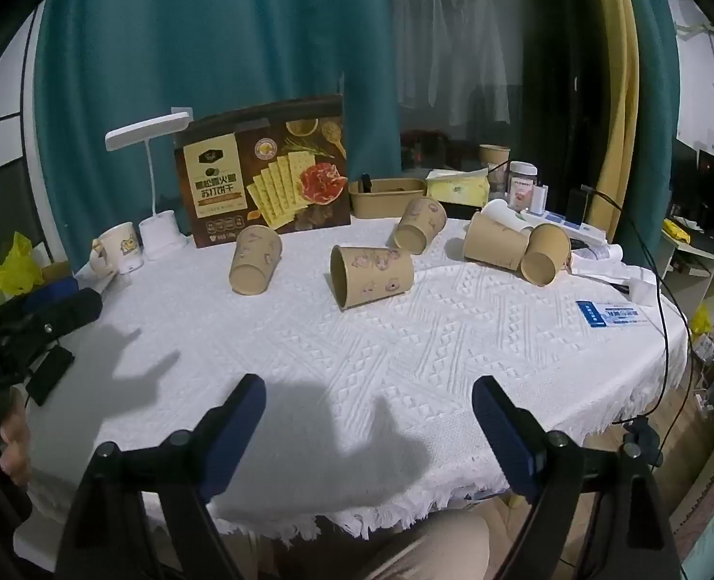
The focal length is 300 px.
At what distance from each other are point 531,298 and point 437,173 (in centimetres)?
32.6

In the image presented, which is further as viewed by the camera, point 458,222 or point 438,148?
point 438,148

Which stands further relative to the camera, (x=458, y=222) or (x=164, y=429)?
(x=458, y=222)

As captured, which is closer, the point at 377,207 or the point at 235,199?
the point at 235,199

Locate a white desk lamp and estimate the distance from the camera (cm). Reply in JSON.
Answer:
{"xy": [156, 229], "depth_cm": 52.3}

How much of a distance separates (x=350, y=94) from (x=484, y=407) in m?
0.611

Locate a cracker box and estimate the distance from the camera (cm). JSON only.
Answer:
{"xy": [266, 172], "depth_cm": 48.9}

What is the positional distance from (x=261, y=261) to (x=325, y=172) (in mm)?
235

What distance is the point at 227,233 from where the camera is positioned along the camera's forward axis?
539mm

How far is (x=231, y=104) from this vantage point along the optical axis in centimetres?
49.2

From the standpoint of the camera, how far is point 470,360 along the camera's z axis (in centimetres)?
26.1

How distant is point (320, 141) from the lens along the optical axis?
0.476m

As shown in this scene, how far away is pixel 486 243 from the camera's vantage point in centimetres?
37.1

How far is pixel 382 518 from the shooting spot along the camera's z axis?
0.186m

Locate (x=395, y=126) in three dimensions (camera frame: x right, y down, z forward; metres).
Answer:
(0.079, -0.351, 0.554)

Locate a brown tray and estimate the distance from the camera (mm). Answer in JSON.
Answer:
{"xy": [387, 195], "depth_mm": 559}

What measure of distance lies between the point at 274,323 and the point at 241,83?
518 millimetres

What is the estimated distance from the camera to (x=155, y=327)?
0.332 meters

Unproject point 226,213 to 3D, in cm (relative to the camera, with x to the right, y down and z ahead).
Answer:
(-25.5, -14.9, 51.8)

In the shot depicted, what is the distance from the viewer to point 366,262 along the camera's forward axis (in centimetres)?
31.3

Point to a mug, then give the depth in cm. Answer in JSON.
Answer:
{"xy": [120, 247], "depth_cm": 47.8}

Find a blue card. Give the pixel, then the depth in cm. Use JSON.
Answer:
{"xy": [606, 316], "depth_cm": 27.8}
